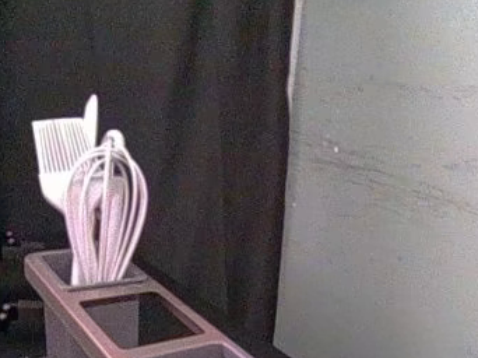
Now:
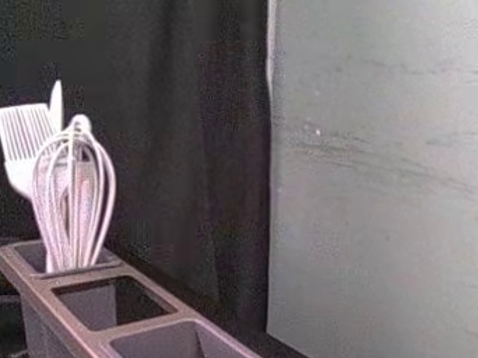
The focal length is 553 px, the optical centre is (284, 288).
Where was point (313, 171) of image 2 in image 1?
[329, 187]
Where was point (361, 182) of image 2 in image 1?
[376, 201]
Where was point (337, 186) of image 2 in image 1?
[352, 204]
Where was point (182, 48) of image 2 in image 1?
[206, 59]
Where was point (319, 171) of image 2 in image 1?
[334, 188]
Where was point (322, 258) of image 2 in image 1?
[332, 274]
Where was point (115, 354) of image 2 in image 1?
out of view
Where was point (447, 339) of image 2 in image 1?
out of view
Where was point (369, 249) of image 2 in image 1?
[381, 268]
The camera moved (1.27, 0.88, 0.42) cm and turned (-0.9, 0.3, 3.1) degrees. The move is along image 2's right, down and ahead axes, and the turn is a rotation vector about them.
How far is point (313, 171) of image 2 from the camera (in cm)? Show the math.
In image 1: (329, 187)
Lens distortion: small
Without the rotation = (329, 187) rotated by (0.9, -0.3, -3.1) degrees = (320, 176)
Shift in x = 320 − 313 = 7 px, too small to triangulate
Depth ≈ 91.5 cm
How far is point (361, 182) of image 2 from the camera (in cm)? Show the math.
In image 1: (376, 201)
Lens distortion: small
Without the rotation = (376, 201) rotated by (0.9, -0.3, -3.1) degrees = (368, 187)
Shift in x = 368 − 361 = 7 px, too small to triangulate
Depth ≈ 84.5 cm
